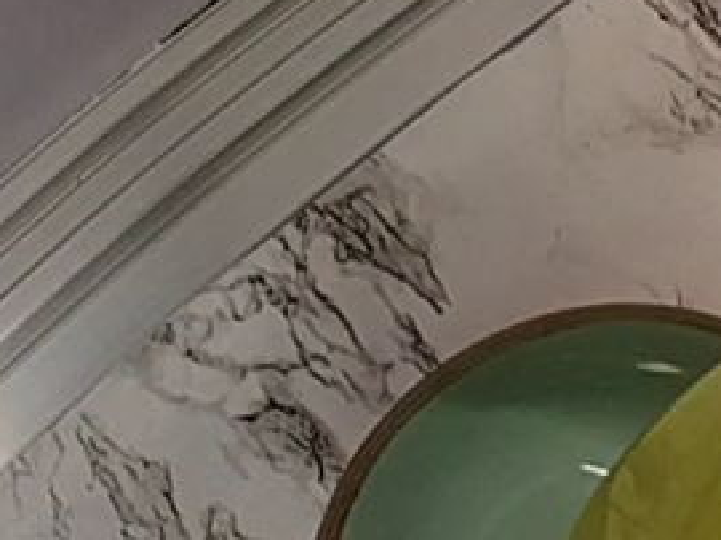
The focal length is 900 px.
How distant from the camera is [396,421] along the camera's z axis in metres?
0.158

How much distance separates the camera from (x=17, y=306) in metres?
0.242

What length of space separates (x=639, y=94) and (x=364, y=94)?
0.257 ft

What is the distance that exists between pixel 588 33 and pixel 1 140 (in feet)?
0.564

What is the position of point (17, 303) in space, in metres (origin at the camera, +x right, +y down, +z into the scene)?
(-0.097, 0.009, 0.242)

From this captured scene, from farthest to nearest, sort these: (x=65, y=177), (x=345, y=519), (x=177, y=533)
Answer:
(x=65, y=177) > (x=177, y=533) > (x=345, y=519)

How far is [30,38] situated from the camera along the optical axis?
0.746 feet

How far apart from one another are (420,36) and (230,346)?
4.09 inches

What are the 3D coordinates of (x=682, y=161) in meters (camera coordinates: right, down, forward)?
(0.090, -0.031, 0.241)

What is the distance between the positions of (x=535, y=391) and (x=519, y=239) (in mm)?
79

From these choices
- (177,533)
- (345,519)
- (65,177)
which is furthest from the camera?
(65,177)

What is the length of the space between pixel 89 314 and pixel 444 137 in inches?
4.24

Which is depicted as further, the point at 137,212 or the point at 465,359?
the point at 137,212

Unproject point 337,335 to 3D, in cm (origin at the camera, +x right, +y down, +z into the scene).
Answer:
(-0.6, 1.7, 23.5)

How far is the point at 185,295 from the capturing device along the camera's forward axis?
24.0 cm

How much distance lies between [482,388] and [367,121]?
4.30 inches

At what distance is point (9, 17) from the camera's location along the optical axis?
0.216 m

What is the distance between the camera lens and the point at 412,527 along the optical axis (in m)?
0.161

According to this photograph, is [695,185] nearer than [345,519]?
No

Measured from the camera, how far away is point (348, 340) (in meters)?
0.235

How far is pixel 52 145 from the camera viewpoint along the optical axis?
0.252 meters

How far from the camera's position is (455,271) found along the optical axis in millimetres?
237

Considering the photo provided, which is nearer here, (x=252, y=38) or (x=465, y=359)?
(x=465, y=359)
